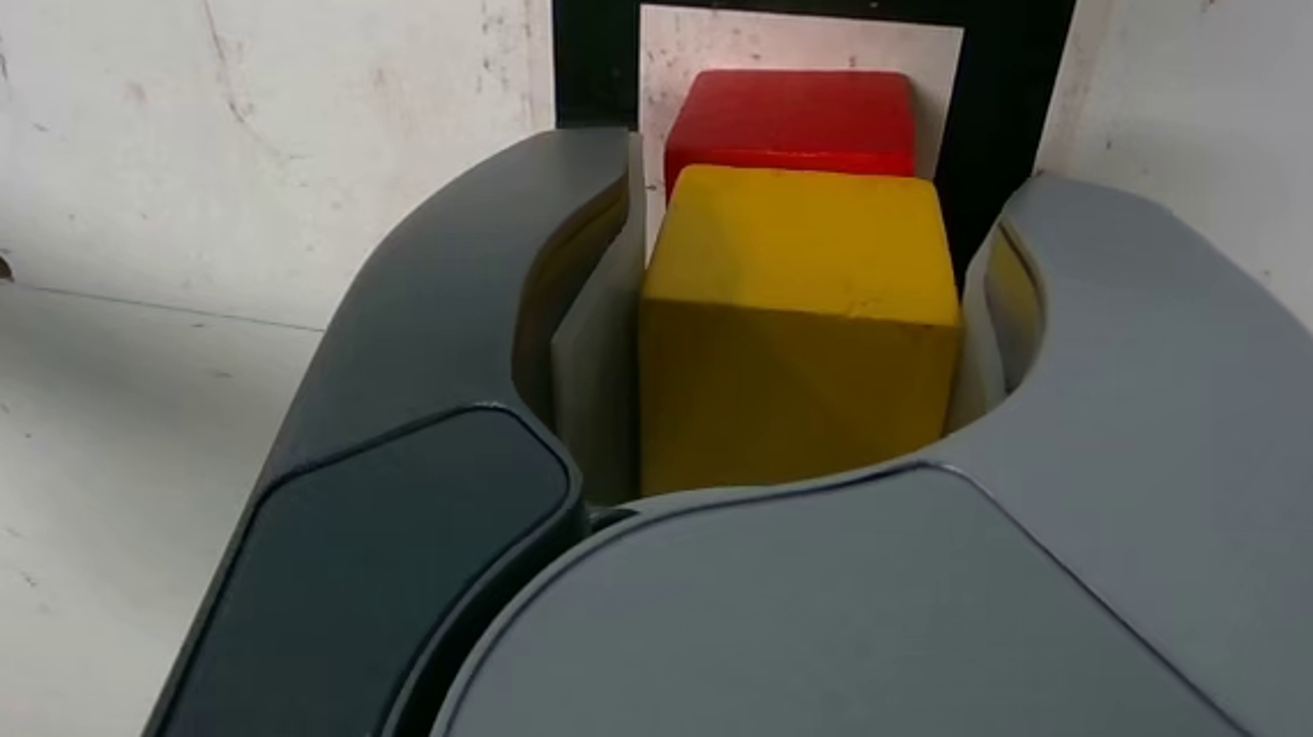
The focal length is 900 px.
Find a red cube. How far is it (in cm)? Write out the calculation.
Pixel: (791, 125)
Endpoints: (669, 135), (912, 114)
Apparent size = √((912 − 669)² + (135 − 114)²) = 244 px
Physical size ≈ 4.3 cm
Distance = focal length × physical size ÷ apparent size = 900 × 4.3 ÷ 244 = 15.9 cm
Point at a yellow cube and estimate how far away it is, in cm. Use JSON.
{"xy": [795, 323], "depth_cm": 11.1}
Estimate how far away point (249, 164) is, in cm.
21.6
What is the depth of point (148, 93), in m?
0.212
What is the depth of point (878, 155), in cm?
14.2
